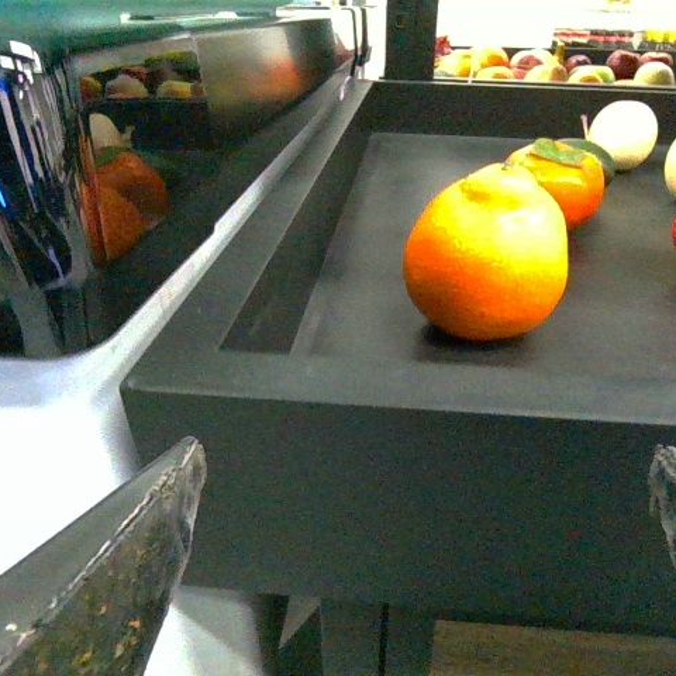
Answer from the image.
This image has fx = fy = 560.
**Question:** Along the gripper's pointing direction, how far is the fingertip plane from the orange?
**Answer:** The orange: 0.179 meters.

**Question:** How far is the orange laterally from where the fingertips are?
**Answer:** Should be 0.045 meters to the right.

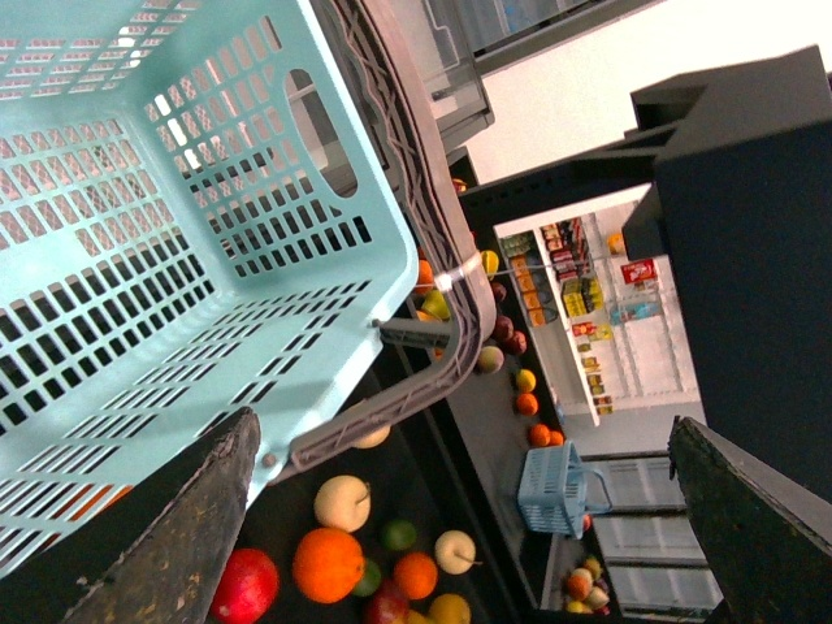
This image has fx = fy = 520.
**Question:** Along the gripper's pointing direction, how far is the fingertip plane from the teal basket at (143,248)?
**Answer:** The teal basket at (143,248): 0.332 meters.

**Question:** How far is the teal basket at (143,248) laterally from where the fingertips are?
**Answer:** Should be 0.239 meters to the left.

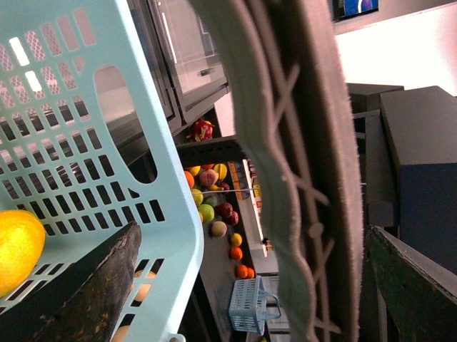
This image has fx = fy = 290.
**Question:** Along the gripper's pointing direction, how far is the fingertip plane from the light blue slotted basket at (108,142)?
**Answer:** The light blue slotted basket at (108,142): 0.160 meters.

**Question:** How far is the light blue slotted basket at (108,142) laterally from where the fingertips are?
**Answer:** Should be 0.117 meters to the left.

